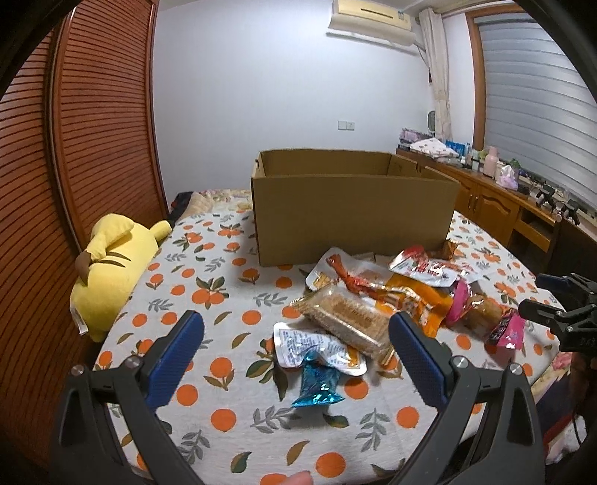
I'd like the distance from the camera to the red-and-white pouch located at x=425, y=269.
25.6 cm.
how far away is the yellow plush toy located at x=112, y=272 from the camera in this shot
37.2 cm.
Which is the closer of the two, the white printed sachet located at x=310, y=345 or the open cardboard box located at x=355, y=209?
The white printed sachet.
